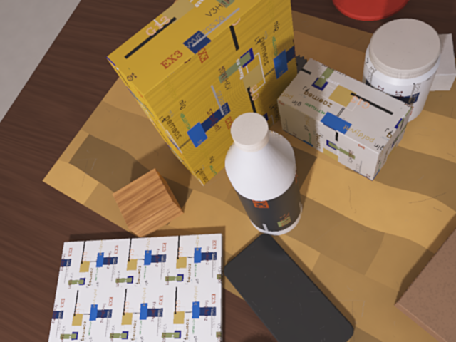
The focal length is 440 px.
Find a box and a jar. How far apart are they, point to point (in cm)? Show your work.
Box: pixel (343, 117), depth ≈ 47.8 cm
Jar: pixel (403, 61), depth ≈ 45.0 cm
Offset across the image ≈ 7.7 cm
Depth offset = 47.8 − 45.0 = 2.8 cm
Straight-line distance = √(offset across the image² + depth offset²) = √(7.7² + 2.8²) = 8.2 cm
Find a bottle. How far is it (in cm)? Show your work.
Pixel: (263, 174)
Edge pixels: (234, 188), (294, 158)
Size in pixels = √((294 − 234)² + (188 − 158)²) = 67 px
Real size ≈ 6.1 cm
Depth = focal length × real size / size in pixels = 440 × 6.1 / 67 = 40.1 cm
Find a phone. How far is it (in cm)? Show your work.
Pixel: (285, 295)
Edge pixels: (263, 323), (311, 280)
Size in pixels = √((311 − 263)² + (323 − 280)²) = 64 px
Real size ≈ 7.0 cm
Depth = focal length × real size / size in pixels = 440 × 7.0 / 64 = 48.1 cm
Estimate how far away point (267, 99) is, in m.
0.520
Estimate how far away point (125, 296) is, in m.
0.512
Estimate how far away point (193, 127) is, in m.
0.458
